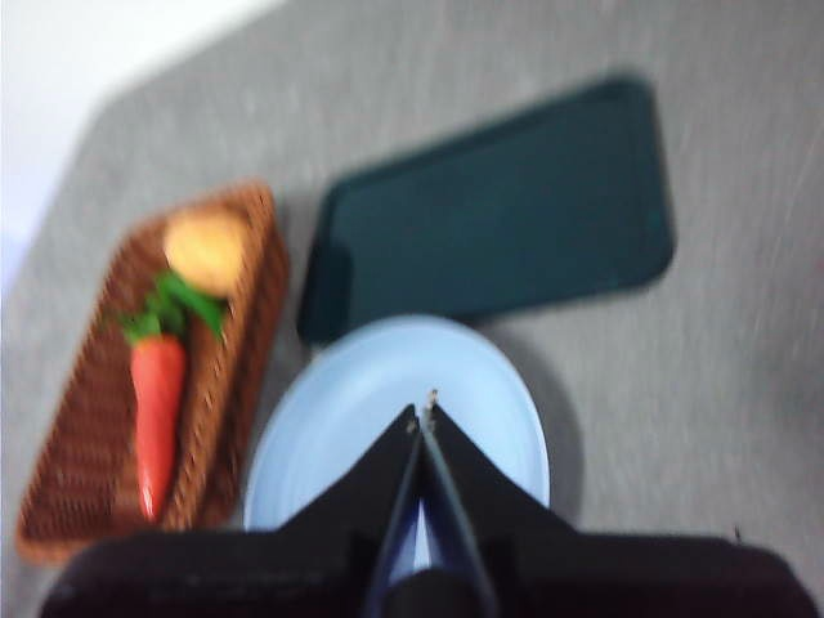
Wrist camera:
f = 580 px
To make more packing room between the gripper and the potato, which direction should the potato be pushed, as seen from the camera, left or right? Left.
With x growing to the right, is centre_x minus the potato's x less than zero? No.
